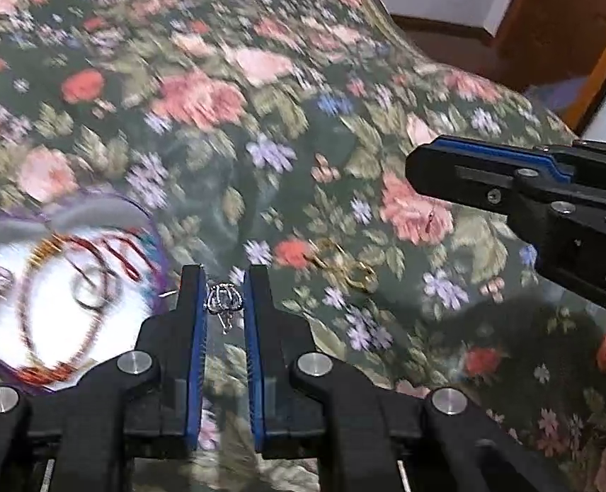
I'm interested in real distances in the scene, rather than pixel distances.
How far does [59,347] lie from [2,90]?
19.9cm

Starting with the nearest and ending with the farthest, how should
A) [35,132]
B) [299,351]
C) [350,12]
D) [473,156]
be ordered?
[299,351] < [473,156] < [35,132] < [350,12]

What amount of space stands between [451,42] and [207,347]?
7.384 feet

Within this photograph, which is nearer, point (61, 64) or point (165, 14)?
point (61, 64)

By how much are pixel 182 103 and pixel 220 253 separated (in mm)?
99

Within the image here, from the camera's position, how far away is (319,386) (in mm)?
79

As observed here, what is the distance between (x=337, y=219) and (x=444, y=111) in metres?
0.15

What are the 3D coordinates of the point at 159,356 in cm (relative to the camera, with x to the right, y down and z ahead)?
(-2.9, 2.4, 8.6)

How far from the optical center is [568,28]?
1568 millimetres

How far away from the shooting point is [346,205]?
270 mm

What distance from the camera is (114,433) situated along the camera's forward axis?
64 millimetres

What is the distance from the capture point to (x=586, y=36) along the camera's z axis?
4.913 feet

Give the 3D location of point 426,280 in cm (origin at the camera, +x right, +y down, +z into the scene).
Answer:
(7.4, 2.2, 25.5)

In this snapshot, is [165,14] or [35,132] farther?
[165,14]

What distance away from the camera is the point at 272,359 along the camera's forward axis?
89 millimetres

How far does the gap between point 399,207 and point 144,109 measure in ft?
0.57

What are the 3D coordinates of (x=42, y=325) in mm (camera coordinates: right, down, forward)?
(-101, 36, 150)

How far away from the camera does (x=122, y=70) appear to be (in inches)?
9.86

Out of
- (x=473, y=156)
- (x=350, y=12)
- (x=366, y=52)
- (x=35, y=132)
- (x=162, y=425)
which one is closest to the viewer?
(x=162, y=425)

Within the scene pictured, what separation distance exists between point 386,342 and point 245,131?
5.74 inches

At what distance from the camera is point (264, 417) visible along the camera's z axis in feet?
0.25

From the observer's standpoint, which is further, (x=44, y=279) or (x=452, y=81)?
(x=452, y=81)

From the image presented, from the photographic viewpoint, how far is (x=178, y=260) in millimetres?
218
